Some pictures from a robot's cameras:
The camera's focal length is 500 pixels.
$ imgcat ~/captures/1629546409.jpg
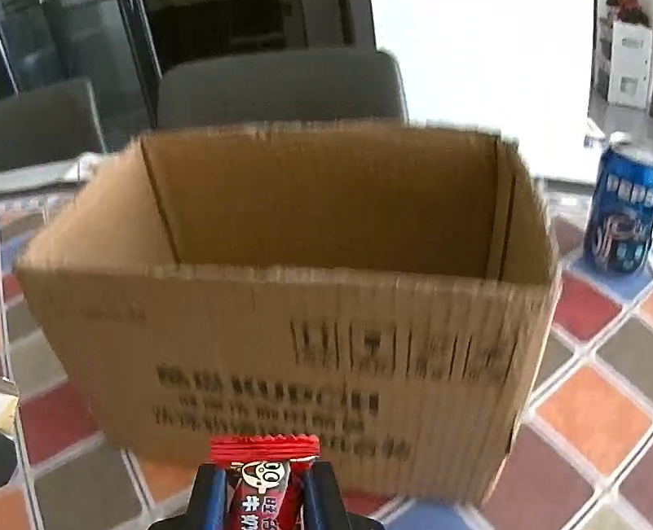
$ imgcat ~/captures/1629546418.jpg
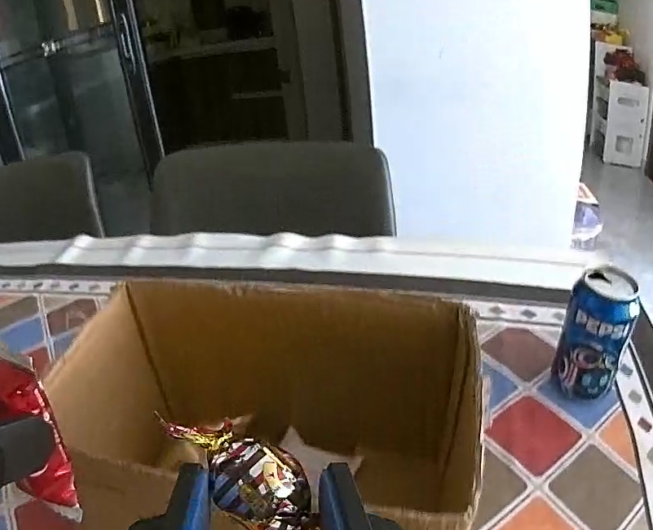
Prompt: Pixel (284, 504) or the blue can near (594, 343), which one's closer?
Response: For the blue can near (594, 343) versus pixel (284, 504), closer to the camera is pixel (284, 504).

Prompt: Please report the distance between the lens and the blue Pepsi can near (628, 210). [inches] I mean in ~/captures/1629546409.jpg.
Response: The range from the camera to the blue Pepsi can near (628, 210) is 13 inches.

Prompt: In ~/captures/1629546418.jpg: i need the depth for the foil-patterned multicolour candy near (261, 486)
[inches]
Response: Relative to the camera, the foil-patterned multicolour candy near (261, 486) sits at a depth of 4 inches.

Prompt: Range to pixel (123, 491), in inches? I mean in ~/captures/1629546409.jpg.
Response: The camera sees pixel (123, 491) at a depth of 10 inches.

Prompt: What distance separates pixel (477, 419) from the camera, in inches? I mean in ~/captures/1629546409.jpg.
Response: The depth at pixel (477, 419) is 7 inches.

